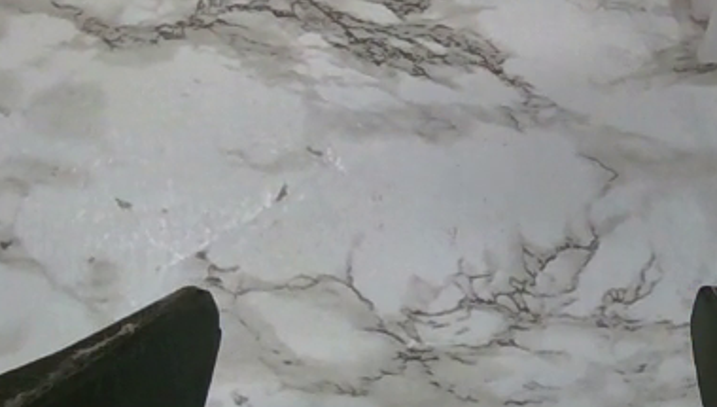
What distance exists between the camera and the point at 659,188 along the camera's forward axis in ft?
1.02

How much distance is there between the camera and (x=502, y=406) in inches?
11.83

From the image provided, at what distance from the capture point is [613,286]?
12.04 inches

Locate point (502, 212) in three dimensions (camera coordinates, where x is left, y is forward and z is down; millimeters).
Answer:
(-55, 310, 4)

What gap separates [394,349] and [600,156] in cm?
10.9

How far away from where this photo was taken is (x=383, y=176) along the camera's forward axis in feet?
1.02

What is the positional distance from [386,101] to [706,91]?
0.13m

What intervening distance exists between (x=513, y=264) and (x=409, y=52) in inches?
3.58

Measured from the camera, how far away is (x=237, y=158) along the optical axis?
12.32 inches

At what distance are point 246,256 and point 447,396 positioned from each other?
8.9 cm

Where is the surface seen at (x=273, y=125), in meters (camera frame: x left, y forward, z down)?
(0.030, 0.315, -0.029)

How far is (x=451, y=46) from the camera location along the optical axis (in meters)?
0.32

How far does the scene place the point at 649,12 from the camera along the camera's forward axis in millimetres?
320

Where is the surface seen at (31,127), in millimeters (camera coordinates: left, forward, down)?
(114, 315, -27)

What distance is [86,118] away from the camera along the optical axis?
0.32 meters

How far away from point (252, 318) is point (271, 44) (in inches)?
4.03

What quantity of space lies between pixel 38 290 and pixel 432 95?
156 mm

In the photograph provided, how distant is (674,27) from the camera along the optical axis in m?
0.32
